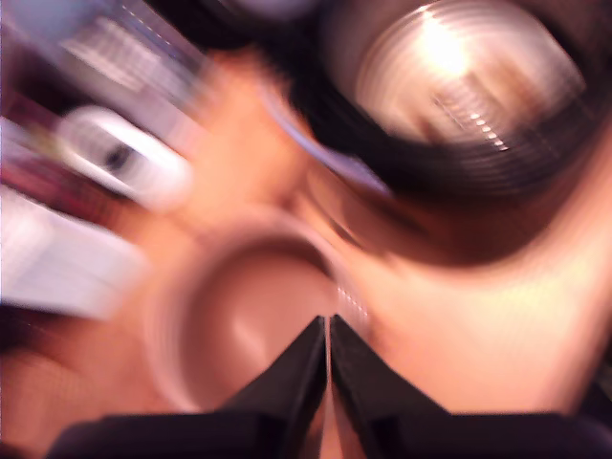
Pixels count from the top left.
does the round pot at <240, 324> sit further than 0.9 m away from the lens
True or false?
False.
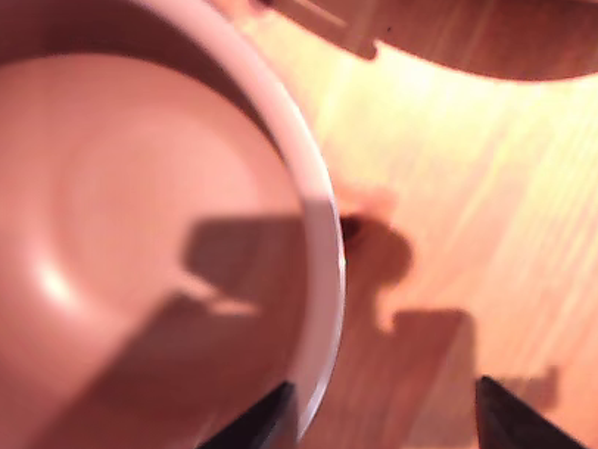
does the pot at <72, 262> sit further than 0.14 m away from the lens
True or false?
True.
